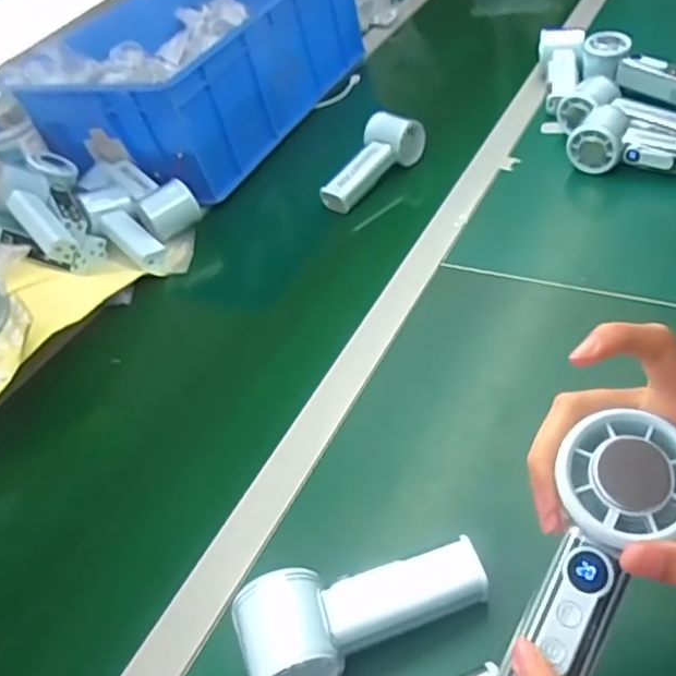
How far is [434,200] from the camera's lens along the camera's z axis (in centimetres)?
86.8

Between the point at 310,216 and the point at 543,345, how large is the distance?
55.0 cm

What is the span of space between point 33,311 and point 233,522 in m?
0.329

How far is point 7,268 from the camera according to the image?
71.0cm

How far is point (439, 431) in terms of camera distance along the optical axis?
52.6 centimetres

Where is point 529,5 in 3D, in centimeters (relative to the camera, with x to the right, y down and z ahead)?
(40.8, -70.8, 135.2)

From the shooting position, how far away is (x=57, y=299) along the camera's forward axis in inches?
27.40

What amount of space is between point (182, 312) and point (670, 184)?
61.3 cm

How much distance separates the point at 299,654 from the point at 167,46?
109.8 cm

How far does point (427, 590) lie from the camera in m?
0.403

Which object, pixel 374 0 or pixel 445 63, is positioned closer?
pixel 374 0

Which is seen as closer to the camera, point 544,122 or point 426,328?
point 426,328

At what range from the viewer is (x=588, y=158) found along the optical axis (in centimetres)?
70.6

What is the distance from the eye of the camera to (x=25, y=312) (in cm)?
65.9

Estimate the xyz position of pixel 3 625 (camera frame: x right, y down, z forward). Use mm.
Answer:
(-363, 313, 750)

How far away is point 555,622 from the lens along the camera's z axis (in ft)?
0.804

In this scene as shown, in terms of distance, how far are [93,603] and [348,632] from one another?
0.537 m

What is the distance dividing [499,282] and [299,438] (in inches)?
9.98

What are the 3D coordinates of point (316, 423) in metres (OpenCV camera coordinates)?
(-0.017, 0.070, 0.538)

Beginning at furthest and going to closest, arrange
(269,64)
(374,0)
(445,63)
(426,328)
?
(445,63) > (374,0) > (269,64) > (426,328)

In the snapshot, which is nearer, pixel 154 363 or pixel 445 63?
pixel 154 363

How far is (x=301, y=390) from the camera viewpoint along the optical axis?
38.50 inches

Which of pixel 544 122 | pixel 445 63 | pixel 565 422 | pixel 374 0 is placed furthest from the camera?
pixel 445 63
